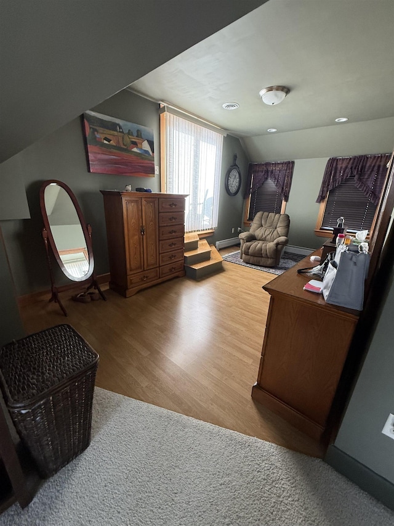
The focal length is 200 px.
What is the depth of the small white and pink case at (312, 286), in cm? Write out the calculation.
Opposite edges: (303, 286), (321, 290)
Physical size ≈ 10.4 cm
Apparent size = √((321 − 303)² + (290 − 286)²) = 18 px
Distance = focal length × physical size / apparent size = 200 × 10.4 / 18 = 115.6 cm
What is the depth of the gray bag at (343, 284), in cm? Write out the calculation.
Opposite edges: (349, 251), (340, 307)
Physical size ≈ 25.6 cm
Apparent size = √((349 − 340)² + (307 − 251)²) = 57 px
Distance = focal length × physical size / apparent size = 200 × 25.6 / 57 = 89.8 cm
